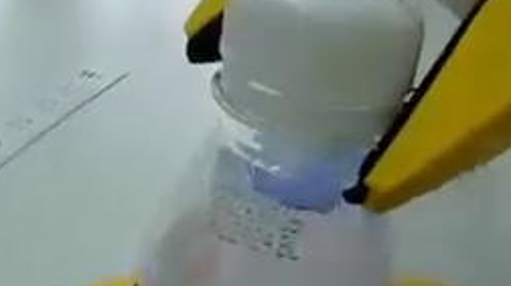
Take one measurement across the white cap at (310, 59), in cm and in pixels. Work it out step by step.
Physical size: about 3.1 cm
Edges: (222, 37), (409, 84)
Size in the image = sqrt((409 - 222)^2 + (84 - 37)^2) = 193 px
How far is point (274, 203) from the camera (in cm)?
6.8
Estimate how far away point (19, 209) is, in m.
0.245
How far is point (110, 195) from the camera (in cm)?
27.6
